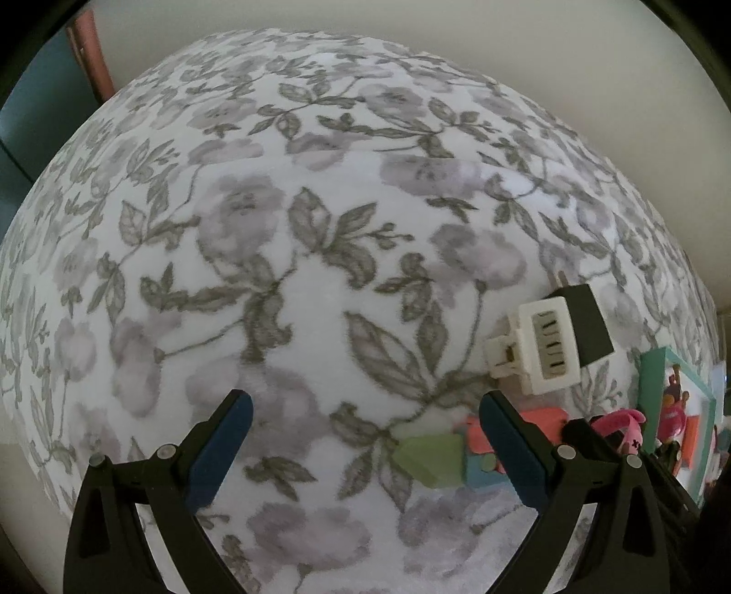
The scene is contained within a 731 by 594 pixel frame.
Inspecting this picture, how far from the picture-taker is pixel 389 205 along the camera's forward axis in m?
0.171

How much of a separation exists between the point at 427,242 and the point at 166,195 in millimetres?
193

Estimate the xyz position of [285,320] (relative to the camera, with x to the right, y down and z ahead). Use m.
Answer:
(-0.042, 0.003, 0.143)

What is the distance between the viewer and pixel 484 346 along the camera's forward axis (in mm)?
151

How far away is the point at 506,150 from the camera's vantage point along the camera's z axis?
0.205m

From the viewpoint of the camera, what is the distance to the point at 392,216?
16.8 cm

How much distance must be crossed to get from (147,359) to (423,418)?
0.161m

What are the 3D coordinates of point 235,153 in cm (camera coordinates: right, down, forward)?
(-10.0, -12.5, 17.5)

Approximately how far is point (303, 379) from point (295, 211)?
100 millimetres

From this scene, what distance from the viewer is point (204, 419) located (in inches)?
4.87

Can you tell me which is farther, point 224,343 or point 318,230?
point 318,230

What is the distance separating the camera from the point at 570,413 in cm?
14.3

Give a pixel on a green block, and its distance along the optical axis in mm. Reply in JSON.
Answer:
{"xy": [430, 459], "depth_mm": 118}

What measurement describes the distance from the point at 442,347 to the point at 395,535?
10.9 cm

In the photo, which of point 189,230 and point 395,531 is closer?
point 395,531

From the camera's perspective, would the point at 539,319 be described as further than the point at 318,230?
No

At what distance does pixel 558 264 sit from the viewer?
173mm

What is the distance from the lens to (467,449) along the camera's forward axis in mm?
117
